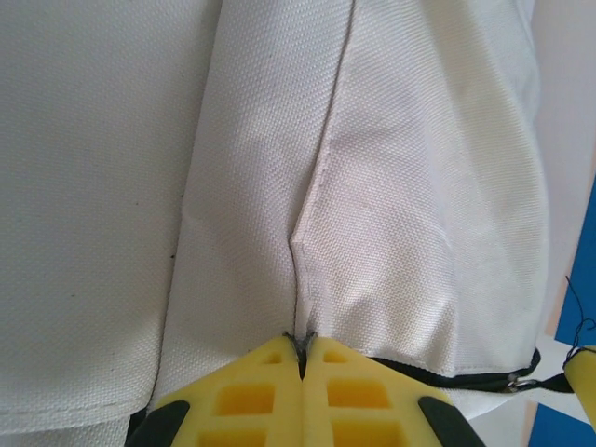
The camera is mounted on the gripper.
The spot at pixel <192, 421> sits 6 cm from the camera.
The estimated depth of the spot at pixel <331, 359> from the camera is 8 cm.
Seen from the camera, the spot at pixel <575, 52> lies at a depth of 57 cm.
